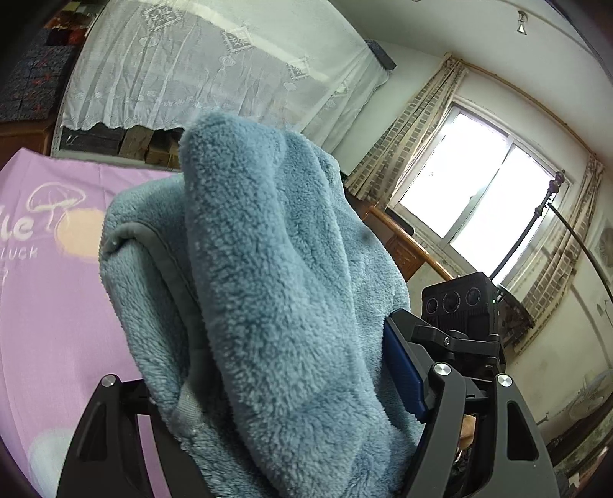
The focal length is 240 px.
* **measured depth of the spot at pixel (x=452, y=182):** 143.4 cm.
* **lens-to-spot at pixel (x=409, y=154) distance:** 136.7 cm.
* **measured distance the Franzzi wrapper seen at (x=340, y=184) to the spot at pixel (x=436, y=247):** Not in the image.
* **thick blue fleece garment position in the image:** (x=276, y=268)
